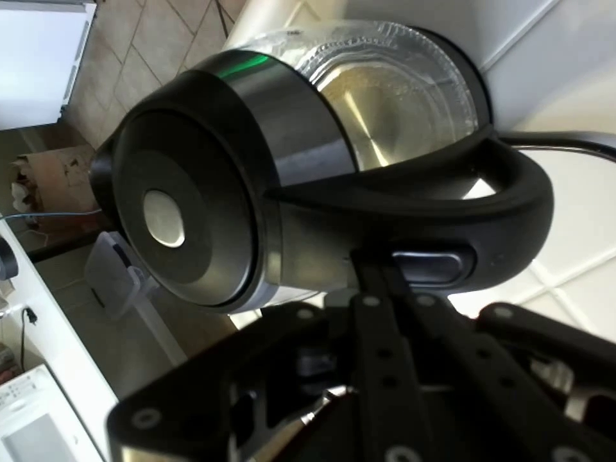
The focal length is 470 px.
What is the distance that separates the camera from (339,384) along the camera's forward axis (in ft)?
0.421

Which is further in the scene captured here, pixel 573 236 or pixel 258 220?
pixel 573 236

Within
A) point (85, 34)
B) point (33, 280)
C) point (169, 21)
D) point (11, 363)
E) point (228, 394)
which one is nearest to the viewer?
point (228, 394)

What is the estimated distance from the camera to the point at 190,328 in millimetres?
2445

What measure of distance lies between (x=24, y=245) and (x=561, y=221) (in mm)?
2429

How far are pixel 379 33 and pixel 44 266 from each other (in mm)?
2515

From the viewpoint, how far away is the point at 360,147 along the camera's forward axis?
346 mm

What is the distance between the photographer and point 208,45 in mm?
1766

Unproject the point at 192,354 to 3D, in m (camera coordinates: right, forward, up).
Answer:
(-0.621, 2.500, -0.665)

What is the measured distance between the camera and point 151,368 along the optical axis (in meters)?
2.413

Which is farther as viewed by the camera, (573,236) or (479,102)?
(573,236)

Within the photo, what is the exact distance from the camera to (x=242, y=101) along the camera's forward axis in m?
0.193

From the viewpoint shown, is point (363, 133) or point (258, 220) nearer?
point (258, 220)

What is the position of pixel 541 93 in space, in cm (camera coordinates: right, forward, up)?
(15.7, 32.7, 9.3)

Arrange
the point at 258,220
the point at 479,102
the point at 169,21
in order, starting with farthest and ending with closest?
the point at 169,21 → the point at 479,102 → the point at 258,220

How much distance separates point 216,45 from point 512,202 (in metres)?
1.743

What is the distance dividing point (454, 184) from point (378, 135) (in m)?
0.093

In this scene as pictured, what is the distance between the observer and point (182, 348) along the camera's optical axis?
254.9 centimetres

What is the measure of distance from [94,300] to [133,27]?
1369 mm

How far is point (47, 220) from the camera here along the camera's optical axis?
7.298 ft

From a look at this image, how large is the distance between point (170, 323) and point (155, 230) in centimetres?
248.2

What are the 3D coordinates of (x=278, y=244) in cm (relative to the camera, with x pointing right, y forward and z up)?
(-1.2, 18.6, -0.5)

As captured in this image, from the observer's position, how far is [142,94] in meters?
2.103
